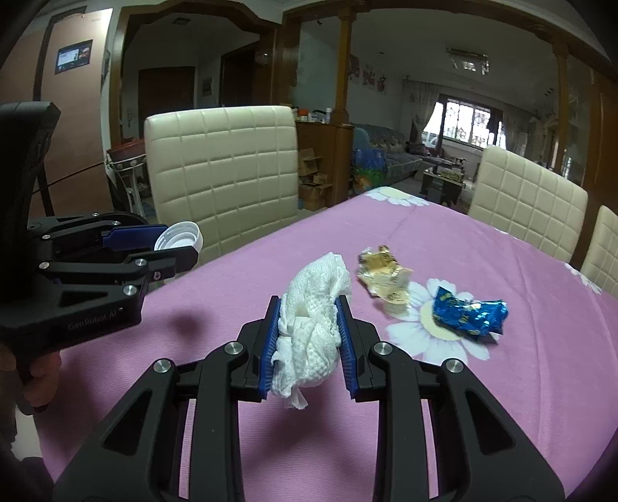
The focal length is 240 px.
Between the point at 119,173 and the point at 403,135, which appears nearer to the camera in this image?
the point at 119,173

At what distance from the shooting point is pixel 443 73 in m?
3.219

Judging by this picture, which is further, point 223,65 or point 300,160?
point 223,65

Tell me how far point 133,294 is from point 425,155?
222.08 inches

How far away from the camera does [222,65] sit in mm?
2562

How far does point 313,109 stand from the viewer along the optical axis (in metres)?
2.557

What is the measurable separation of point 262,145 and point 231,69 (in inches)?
132.11

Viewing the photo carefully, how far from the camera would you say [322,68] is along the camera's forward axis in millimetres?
2367

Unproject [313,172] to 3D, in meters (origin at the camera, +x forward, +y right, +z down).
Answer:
(2.293, 0.051, -0.753)

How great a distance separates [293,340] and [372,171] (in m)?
2.596

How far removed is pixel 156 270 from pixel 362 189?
261.8 centimetres

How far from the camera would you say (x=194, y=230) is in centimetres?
16.7

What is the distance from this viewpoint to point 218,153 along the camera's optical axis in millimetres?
465

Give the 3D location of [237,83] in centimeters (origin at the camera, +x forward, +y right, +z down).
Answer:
(285.3, -107.4, -247.4)

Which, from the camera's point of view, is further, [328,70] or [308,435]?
[328,70]

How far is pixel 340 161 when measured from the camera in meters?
2.186

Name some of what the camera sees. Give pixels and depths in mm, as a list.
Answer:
- blue wrapper (469, 315): 181 mm
- crumpled white paper towel (315, 328): 97 mm
- gold wrapper (384, 280): 231 mm
- lid (180, 236): 167 mm

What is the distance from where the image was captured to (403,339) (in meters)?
0.191
